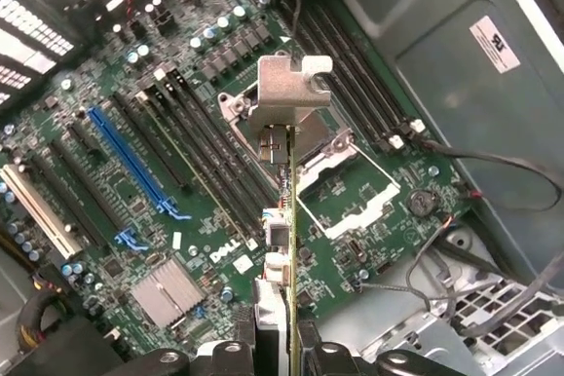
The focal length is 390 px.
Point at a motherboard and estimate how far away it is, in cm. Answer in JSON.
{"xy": [130, 178], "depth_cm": 30.6}
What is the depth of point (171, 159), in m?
0.305
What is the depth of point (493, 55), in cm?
20.2
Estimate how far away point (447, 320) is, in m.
0.306
